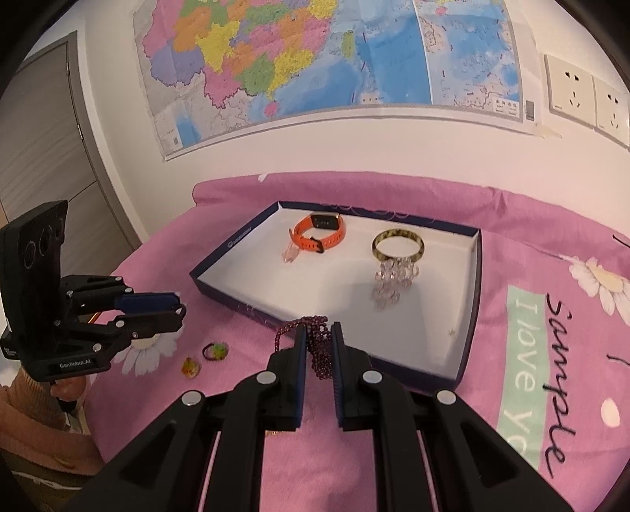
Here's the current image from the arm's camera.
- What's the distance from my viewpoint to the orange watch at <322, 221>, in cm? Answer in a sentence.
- The orange watch at <322, 221> is at a depth of 32.5 cm.
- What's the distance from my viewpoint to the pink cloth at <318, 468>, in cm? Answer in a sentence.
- The pink cloth at <318, 468> is at a depth of 12.3 cm.
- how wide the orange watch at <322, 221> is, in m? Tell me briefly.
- The width of the orange watch at <322, 221> is 0.070 m.
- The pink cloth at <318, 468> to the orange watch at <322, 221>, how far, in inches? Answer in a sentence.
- The real-world distance between the pink cloth at <318, 468> and the orange watch at <322, 221> is approximately 11.2 in.
